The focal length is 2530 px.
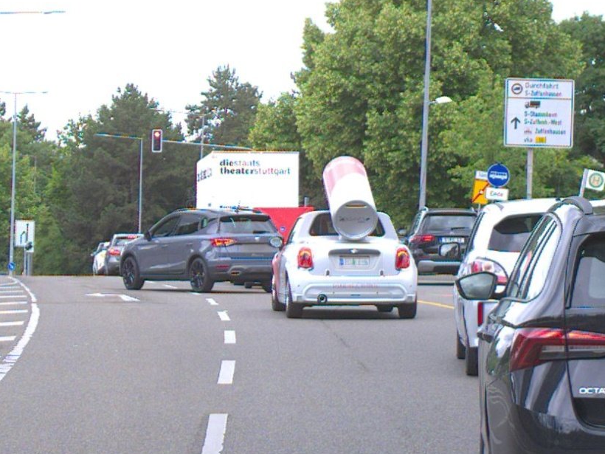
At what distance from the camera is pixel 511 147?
72.3 meters

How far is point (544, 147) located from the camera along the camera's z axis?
7138 centimetres

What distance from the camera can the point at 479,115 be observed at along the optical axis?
7264 centimetres

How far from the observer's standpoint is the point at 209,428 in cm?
1601

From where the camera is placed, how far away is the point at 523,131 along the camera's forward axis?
2573 inches

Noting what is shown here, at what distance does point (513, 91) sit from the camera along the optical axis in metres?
72.8

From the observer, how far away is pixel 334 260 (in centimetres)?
3250

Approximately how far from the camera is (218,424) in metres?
16.3

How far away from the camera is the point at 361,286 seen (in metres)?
32.5
